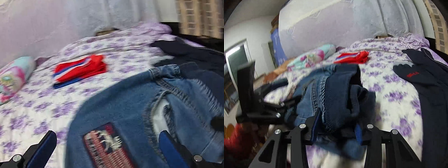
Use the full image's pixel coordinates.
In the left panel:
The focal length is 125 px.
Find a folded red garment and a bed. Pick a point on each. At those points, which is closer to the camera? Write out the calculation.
Folded red garment: at (80, 70), depth ≈ 46.8 cm
Bed: at (31, 106), depth ≈ 34.8 cm
Compare the depths: 34.8 < 46.8
Closer: bed
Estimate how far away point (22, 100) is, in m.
0.396
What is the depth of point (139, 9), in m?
0.753
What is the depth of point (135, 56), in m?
0.575
